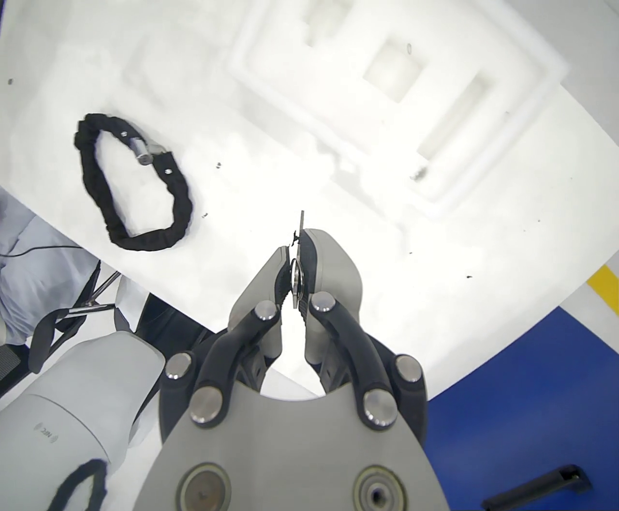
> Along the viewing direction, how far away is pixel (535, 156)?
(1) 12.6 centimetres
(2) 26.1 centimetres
(2)
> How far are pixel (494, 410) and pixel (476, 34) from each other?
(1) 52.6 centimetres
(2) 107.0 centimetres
(1)
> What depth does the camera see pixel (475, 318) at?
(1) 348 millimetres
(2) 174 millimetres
(1)
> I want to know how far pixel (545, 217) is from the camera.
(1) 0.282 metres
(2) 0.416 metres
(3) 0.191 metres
(1)
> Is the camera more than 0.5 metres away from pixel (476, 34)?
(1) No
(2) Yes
(1)
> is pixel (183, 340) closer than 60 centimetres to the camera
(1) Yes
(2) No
(2)
